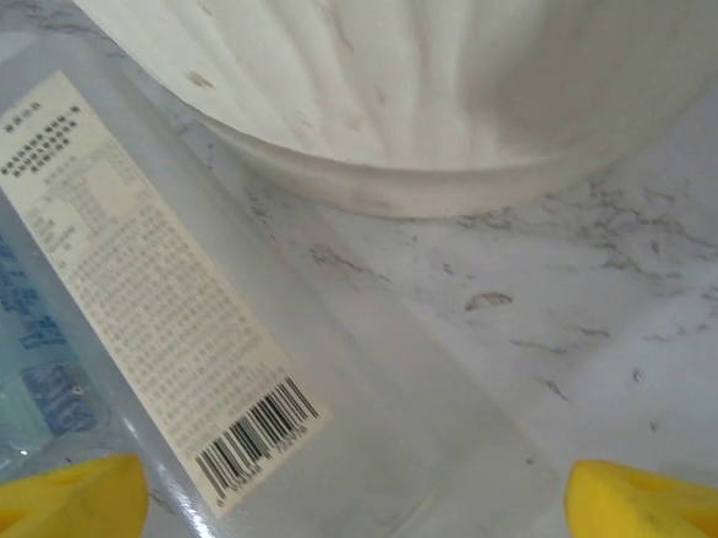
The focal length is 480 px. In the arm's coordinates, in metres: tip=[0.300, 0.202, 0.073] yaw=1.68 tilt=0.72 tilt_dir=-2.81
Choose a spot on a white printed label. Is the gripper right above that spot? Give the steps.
White printed label: at (229, 402)
Going straight down, the gripper lands at: (366, 477)
Error right in the picture: about -0.029 m
Error up in the picture: about 0.015 m
Picture right, in the arm's axes = (cos(yaw), sin(yaw)) = (cos(1.68), sin(1.68)) = (-0.109, 0.994)
Picture up, in the arm's axes = (-sin(yaw), cos(yaw)) = (-0.994, -0.109)
Move = error right * picture right + error up * picture up = -0.029 * (-0.109, 0.994) + 0.015 * (-0.994, -0.109) = (-0.012, -0.030) m
Target = tip + move = (0.300, 0.202) + (-0.012, -0.030) = (0.288, 0.172) m
Length of the move = sqrt((-0.012)^2 + (-0.030)^2) = 0.032 m
Lined up (within 0.02 m)? 0.032 >= 0.02, so no
